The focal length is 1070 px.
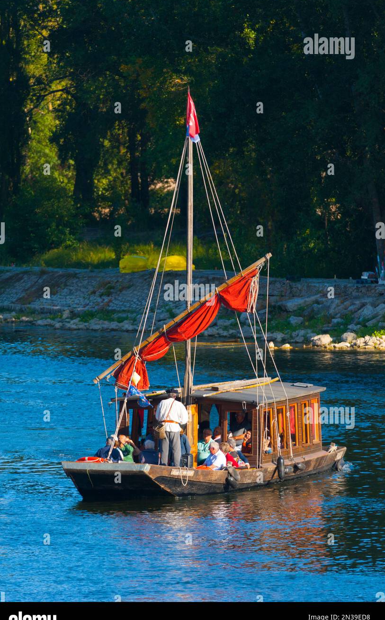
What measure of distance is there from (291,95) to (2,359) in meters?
25.8

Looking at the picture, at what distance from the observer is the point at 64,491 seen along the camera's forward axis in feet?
109

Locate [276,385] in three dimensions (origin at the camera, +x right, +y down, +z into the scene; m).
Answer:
(2.74, 2.47, 35.03)

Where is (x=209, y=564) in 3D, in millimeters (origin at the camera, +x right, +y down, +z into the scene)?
(418, 6222, 26221)

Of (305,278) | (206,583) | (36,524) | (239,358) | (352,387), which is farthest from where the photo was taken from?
(305,278)

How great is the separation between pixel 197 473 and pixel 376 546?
5.81 m

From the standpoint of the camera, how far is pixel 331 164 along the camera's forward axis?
227 feet

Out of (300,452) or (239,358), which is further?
(239,358)

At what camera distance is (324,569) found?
85.2 ft

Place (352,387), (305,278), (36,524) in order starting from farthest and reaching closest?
1. (305,278)
2. (352,387)
3. (36,524)

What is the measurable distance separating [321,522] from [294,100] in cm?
4490

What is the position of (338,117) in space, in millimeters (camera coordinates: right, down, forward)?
(9275, -12171, 68024)

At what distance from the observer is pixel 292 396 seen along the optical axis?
33590 mm

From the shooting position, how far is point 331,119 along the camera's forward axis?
219 feet

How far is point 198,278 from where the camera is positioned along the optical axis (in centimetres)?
7551

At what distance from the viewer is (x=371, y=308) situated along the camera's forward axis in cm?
6778

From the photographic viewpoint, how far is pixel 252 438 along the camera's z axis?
107 feet

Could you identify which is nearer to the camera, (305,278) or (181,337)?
(181,337)

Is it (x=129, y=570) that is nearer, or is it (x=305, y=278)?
(x=129, y=570)

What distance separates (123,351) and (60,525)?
3453cm

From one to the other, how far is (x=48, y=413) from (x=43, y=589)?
69.8ft

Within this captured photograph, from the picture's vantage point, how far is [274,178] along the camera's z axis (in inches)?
3093

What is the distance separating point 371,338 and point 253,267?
32471mm
